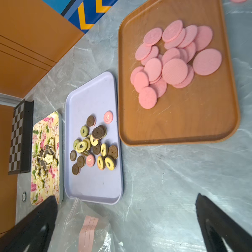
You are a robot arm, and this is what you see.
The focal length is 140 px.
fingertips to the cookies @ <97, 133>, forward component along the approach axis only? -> About 0.246 m
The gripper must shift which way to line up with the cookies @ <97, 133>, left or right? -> Left
